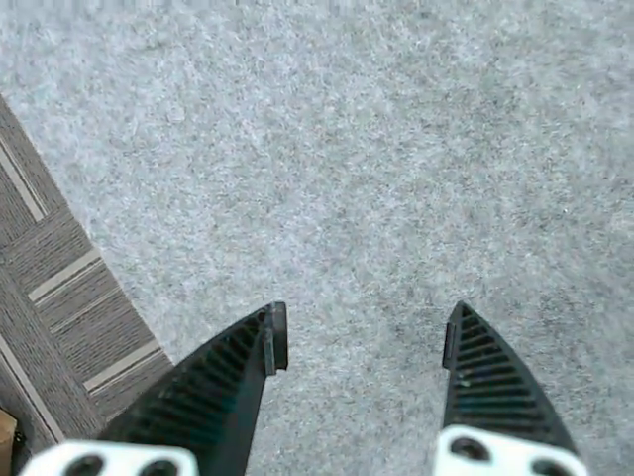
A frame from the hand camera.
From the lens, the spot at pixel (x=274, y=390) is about 19.8 cm away.
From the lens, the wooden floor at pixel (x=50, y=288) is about 95.1 cm away.
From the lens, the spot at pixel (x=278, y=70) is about 18.0 cm away.
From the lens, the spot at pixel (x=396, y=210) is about 18.0 cm away.
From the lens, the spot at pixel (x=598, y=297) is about 17.4 cm away.
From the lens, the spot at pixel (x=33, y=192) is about 92.5 cm away.
